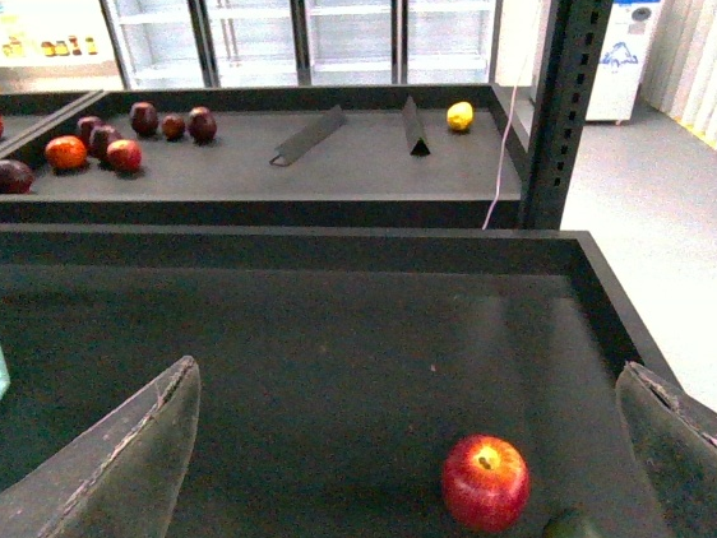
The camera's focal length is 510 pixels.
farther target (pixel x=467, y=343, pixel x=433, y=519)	Pixel x=467, y=343.
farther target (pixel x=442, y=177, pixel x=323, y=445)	Pixel x=442, y=177.
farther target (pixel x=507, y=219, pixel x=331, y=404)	Pixel x=507, y=219.
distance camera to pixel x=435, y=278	80.9cm.
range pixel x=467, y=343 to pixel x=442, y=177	51.7cm.
